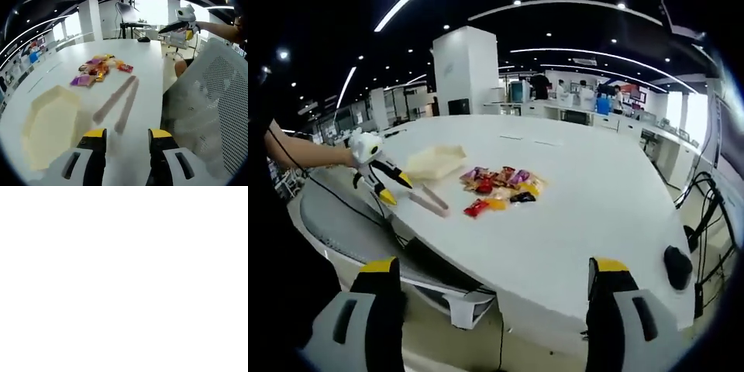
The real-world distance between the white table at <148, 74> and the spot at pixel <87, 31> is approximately 4.367m.
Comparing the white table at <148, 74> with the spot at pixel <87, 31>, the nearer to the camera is the white table at <148, 74>.
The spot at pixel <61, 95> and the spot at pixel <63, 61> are 0.379m apart.
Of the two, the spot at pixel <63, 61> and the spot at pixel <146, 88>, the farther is the spot at pixel <63, 61>.
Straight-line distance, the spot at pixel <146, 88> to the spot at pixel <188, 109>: 0.112m.
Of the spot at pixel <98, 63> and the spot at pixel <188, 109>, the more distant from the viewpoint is the spot at pixel <98, 63>.
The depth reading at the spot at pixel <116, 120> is 0.146m.
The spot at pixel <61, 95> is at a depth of 0.181m.
